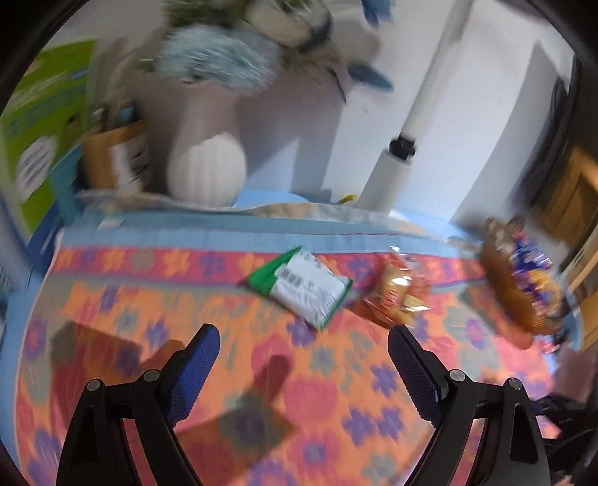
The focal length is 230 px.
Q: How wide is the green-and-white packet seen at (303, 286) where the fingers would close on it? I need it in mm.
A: 75 millimetres.
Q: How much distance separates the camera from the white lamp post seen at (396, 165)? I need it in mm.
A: 249 millimetres.
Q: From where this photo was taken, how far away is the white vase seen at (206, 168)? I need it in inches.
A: 7.9 inches.
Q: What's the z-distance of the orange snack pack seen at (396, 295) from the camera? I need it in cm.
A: 20.1 centimetres.
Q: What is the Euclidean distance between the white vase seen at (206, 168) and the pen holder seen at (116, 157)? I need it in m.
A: 0.112 metres.
